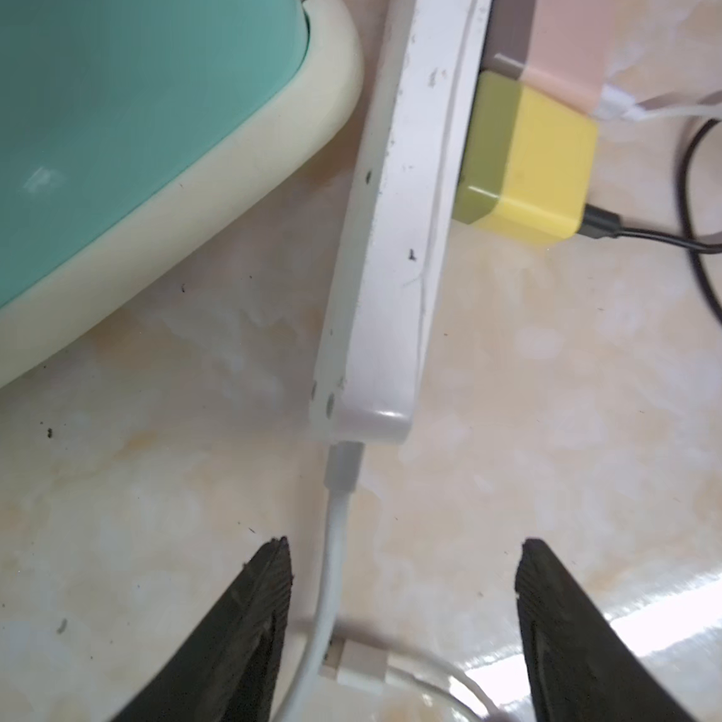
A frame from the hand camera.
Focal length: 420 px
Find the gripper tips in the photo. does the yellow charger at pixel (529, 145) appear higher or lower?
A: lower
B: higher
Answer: B
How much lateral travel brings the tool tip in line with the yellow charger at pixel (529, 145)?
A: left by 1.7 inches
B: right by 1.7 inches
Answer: B
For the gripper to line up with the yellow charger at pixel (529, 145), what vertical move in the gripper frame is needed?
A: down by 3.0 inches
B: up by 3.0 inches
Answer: B
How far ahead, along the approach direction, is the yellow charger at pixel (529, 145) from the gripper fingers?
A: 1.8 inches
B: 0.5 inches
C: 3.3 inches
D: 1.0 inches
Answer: C
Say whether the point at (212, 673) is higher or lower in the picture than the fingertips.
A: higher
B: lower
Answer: B
